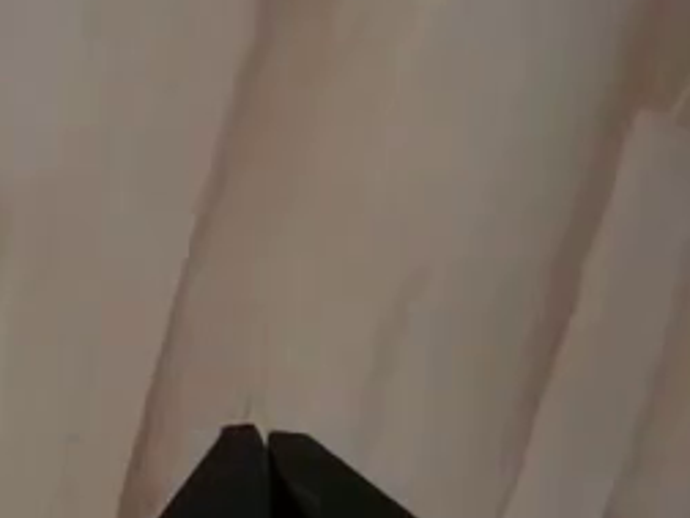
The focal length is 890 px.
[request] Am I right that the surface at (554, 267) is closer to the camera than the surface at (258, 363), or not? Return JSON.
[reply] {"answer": false}
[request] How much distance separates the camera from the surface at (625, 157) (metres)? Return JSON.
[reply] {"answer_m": 0.314}
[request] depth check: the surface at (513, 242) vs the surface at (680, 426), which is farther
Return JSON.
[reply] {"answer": "surface at (680, 426)"}
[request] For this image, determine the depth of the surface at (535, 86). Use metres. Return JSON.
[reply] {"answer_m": 0.290}
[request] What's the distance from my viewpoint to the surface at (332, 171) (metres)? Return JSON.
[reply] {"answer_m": 0.257}
